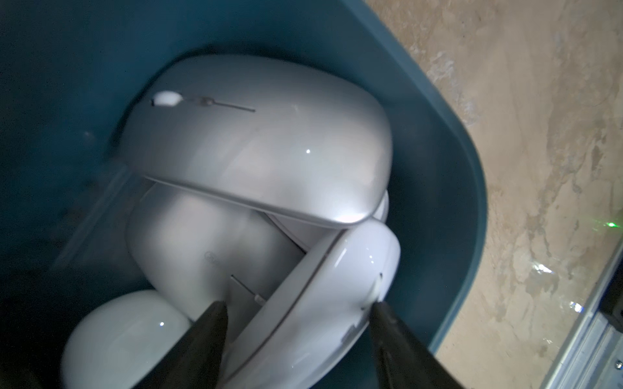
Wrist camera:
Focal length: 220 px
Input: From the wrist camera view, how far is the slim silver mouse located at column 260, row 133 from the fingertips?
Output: 73 millimetres
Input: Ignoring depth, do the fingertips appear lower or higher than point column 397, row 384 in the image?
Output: higher
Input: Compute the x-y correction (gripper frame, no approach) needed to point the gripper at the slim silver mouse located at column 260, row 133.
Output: left: 13 millimetres, then up: 71 millimetres
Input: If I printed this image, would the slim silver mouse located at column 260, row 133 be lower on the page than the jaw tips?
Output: no
